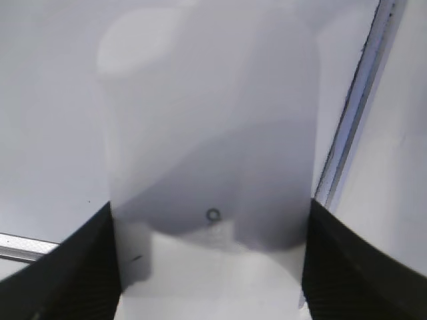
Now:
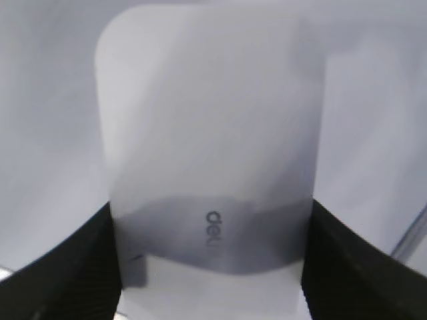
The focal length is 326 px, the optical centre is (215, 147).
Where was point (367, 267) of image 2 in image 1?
on the gripper
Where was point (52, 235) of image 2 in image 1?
out of view
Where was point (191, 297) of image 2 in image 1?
out of view
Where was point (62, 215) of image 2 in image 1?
out of view
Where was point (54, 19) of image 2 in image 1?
out of view
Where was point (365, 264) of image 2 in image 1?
on the gripper
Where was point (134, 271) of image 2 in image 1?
moved
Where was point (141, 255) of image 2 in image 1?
moved
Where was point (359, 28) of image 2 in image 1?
out of view
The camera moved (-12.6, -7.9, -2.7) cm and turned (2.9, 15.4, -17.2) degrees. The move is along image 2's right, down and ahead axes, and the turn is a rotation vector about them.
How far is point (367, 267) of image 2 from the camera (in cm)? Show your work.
Match in image 1: it moves with the camera, so can't triangulate
Estimated depth ~ 7.5 cm
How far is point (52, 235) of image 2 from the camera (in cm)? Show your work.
Match in image 1: out of view, so can't triangulate
Estimated depth ~ 21.1 cm
